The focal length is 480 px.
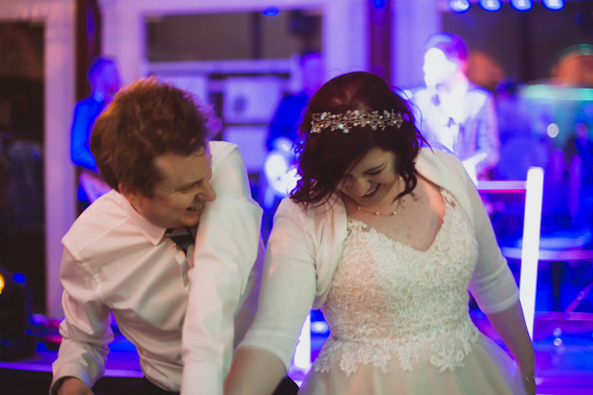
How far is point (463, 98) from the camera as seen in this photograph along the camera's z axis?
10.7 feet

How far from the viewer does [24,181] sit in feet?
14.9

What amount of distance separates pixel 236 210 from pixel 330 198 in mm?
294

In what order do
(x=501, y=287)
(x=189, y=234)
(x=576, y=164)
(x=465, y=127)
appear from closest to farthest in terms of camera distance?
(x=189, y=234)
(x=501, y=287)
(x=465, y=127)
(x=576, y=164)

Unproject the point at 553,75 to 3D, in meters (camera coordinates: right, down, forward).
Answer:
(2.33, -1.11, 4.33)

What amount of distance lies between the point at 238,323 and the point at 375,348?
13.3 inches

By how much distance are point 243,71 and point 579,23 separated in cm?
295

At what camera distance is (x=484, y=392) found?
3.86 feet

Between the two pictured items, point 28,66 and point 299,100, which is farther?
point 28,66

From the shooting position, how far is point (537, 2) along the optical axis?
3.99 m

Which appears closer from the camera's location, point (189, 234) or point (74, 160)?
point (189, 234)

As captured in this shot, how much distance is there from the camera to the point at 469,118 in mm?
3238

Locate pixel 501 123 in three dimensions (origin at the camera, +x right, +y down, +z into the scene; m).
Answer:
(1.83, -0.66, 4.26)

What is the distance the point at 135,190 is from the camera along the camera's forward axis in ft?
3.08

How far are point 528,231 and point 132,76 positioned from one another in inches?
149

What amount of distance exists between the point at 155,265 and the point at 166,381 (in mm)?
318

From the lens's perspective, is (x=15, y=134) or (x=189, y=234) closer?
(x=189, y=234)

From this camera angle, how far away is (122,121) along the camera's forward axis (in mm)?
899

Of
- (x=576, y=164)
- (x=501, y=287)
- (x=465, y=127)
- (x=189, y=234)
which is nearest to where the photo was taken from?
(x=189, y=234)

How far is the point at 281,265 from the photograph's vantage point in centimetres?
108

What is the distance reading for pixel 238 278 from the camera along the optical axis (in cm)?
92

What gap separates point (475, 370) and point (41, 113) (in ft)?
15.2

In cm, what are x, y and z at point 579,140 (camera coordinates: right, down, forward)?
(243, -49, 409)
